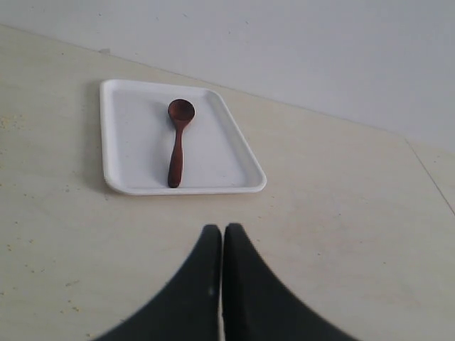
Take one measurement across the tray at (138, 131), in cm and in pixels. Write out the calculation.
Real span ~ 19.9 cm
Opposite edges: (101, 137), (241, 135)
Apparent span = sqrt((241 - 101)**2 + (137 - 135)**2) = 140 px
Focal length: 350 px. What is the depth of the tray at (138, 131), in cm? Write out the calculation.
Distance from the camera = focal length * real span / apparent span = 350 * 19.9 / 140 = 49.7 cm
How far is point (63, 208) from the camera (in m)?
0.344
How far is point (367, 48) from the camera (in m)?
0.603
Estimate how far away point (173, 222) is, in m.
0.365
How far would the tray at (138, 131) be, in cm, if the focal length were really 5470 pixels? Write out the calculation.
Distance from the camera = focal length * real span / apparent span = 5470 * 19.9 / 140 = 777.5 cm
